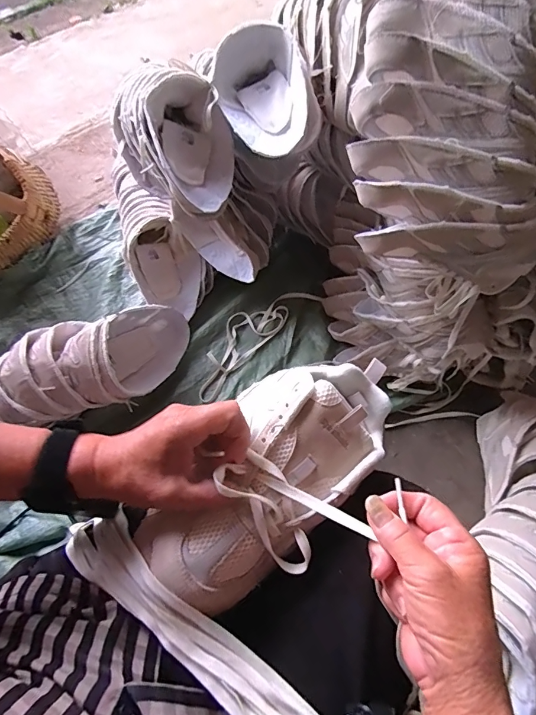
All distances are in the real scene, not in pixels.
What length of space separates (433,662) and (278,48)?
0.830m

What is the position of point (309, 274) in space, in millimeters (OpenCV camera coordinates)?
(98, -194, 948)

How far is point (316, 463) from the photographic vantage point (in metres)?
0.324

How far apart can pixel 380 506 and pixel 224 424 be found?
0.127 meters

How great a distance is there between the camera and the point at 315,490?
32.4 cm

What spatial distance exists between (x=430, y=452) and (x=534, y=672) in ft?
1.135

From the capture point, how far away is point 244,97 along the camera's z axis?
698 mm

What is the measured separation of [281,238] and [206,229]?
22.4 centimetres

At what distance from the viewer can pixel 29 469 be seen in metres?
0.287

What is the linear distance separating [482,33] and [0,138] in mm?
1109

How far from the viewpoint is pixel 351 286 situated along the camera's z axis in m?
0.850

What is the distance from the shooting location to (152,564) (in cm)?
30.7

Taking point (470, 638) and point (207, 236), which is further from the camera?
point (207, 236)

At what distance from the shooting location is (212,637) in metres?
0.297

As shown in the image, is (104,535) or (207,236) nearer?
(104,535)

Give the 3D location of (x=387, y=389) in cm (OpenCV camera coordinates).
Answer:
(23.8, 6.4, 80.5)

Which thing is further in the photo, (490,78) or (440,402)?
(440,402)

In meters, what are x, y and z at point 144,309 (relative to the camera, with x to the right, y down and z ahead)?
(-0.243, -0.094, 0.789)

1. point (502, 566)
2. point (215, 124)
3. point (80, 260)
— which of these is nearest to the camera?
point (502, 566)

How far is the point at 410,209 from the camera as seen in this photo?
51.5 cm

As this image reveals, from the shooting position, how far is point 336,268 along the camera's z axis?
0.922 meters

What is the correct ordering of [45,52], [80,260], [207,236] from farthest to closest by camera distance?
[45,52] → [80,260] → [207,236]

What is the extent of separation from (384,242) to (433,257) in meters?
0.070
